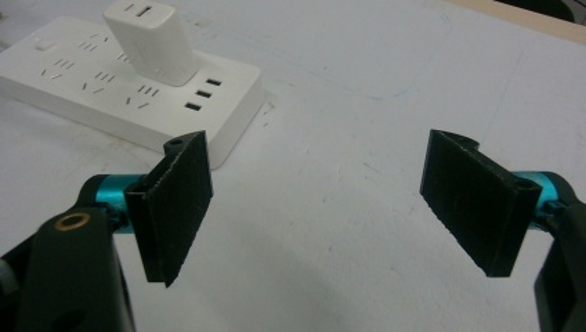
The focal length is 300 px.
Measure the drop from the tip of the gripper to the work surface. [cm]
8.3
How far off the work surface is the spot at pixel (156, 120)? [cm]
2.9
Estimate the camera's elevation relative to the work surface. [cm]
17.9
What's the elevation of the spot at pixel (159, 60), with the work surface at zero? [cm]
5.1
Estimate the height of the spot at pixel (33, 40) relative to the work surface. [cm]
2.9
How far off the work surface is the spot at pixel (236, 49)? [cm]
0.0
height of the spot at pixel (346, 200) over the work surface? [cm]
0.0
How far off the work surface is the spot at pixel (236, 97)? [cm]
3.0
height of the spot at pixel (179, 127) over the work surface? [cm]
2.9
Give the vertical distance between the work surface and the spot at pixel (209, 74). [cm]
3.0
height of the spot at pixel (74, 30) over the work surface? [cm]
3.0
